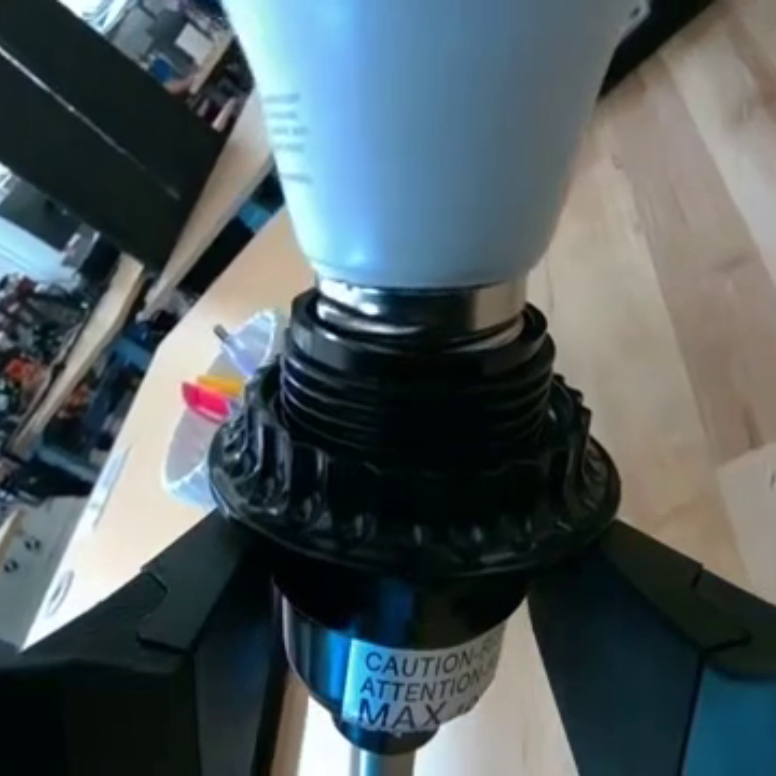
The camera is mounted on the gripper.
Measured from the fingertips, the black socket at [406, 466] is 37 mm away.
